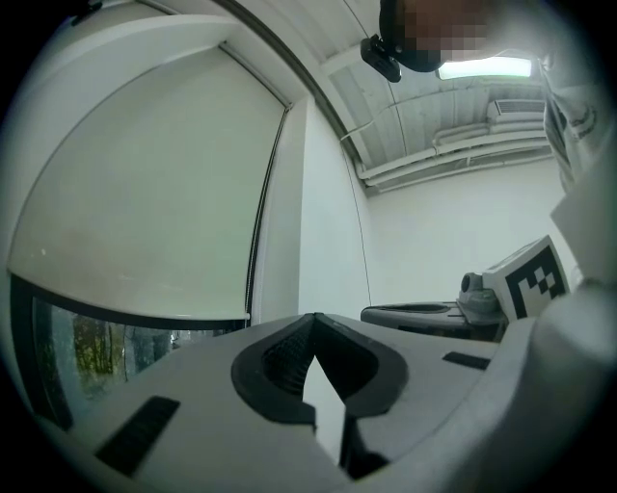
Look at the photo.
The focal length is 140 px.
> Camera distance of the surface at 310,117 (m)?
about 0.752 metres
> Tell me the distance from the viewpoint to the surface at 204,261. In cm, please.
about 37.1 centimetres
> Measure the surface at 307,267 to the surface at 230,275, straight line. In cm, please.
about 25.0 centimetres
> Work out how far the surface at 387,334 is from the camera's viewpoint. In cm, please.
about 6.4 centimetres
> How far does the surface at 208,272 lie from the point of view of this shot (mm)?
about 375 millimetres
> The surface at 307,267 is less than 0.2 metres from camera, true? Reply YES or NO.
NO
